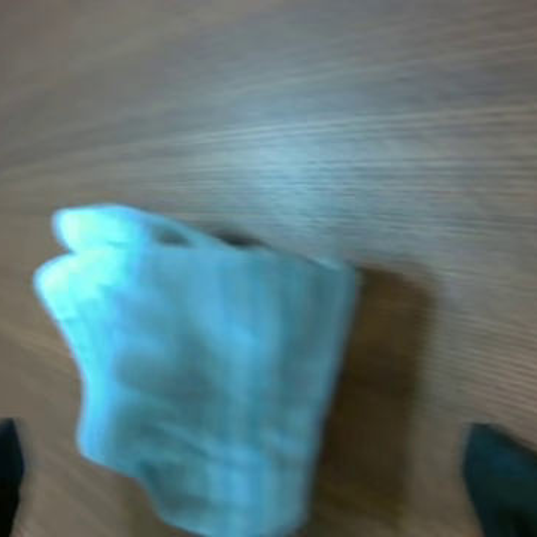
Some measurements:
Give me the depth of the cloth near (202, 321). In metres, please.
Roughly 0.159 meters.
Tell me if the tool tip is pointed at the cloth near (202, 321) with no more than 0.04 meters of miss. Yes or no?
Yes.
